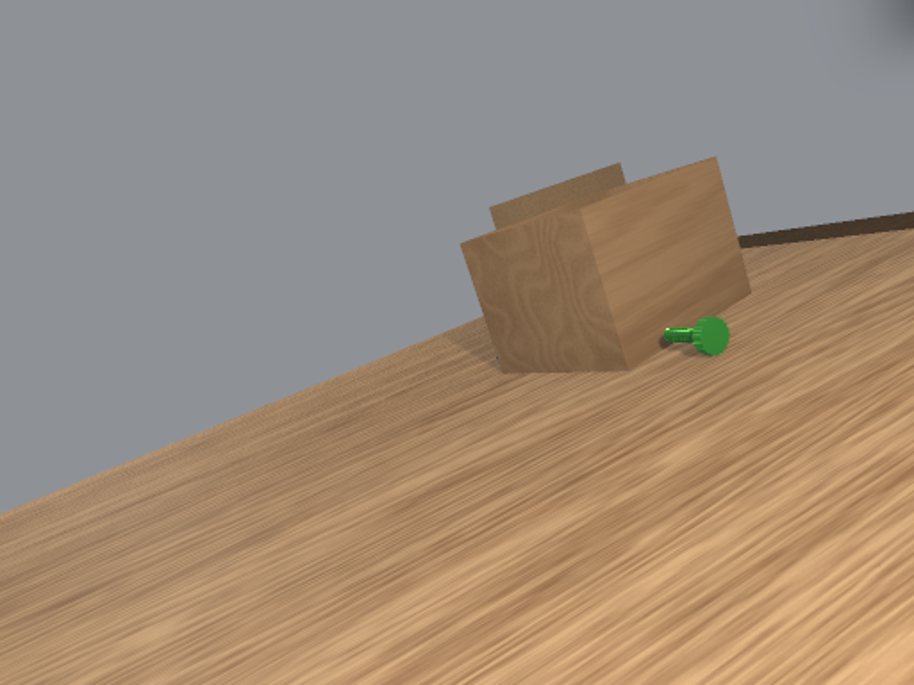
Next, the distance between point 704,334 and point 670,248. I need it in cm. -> 10.7 cm.
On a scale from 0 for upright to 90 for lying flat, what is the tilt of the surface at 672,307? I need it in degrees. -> 0°.
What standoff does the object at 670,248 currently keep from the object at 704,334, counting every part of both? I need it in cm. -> 1.4 cm.
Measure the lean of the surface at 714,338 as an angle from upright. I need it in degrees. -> 0°.
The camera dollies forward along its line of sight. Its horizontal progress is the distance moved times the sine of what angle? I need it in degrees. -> 80°.
